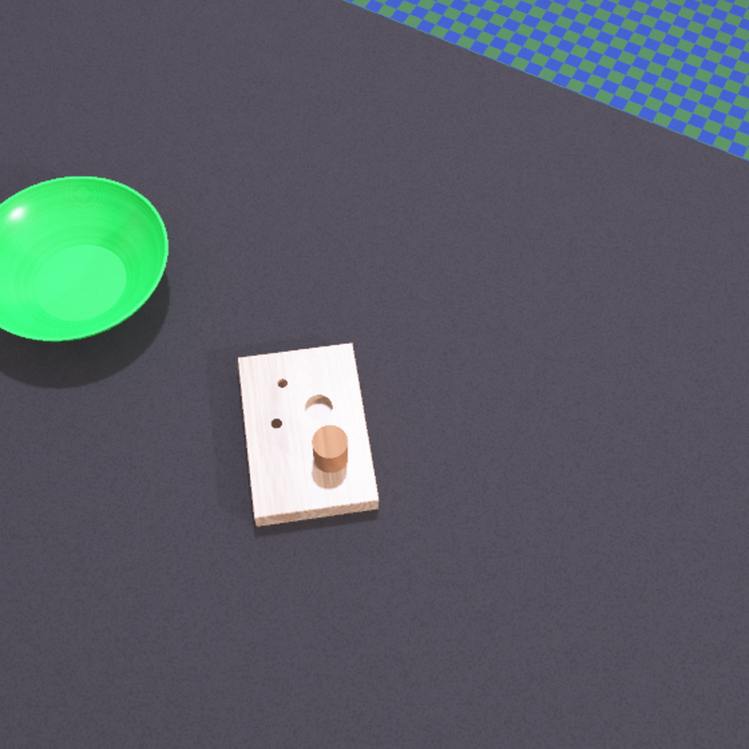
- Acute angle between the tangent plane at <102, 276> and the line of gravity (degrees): 90
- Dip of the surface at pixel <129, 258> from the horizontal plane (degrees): 36
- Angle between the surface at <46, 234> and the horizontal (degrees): 39
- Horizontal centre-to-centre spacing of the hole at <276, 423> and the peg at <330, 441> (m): 0.03
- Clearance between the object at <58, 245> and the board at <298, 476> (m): 0.06
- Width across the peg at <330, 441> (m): 0.02
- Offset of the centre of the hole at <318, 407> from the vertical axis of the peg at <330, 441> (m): 0.03
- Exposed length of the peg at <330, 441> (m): 0.02
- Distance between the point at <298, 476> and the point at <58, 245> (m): 0.21
